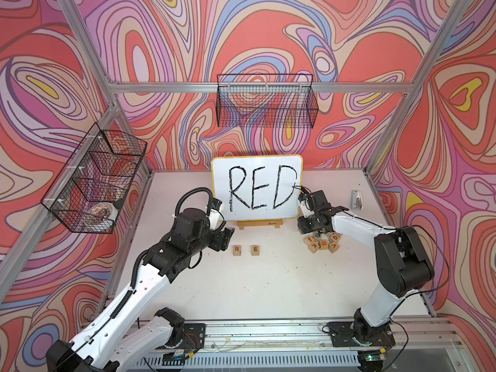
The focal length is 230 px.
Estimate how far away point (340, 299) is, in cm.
82.5
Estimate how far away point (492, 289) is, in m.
0.631
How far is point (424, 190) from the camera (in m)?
0.866
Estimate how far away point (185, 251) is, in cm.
54.9
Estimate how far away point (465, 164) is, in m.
0.703
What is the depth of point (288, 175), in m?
0.900
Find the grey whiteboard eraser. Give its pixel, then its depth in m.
(357, 197), 1.086 m
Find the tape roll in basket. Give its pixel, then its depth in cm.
(107, 210), 72.9 cm
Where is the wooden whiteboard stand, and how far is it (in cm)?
(241, 224), 96.7 cm
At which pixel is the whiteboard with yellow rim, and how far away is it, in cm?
(248, 187), 91.4 cm
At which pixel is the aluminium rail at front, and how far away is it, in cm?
(408, 335), 66.7 cm
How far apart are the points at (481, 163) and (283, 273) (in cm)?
69.1
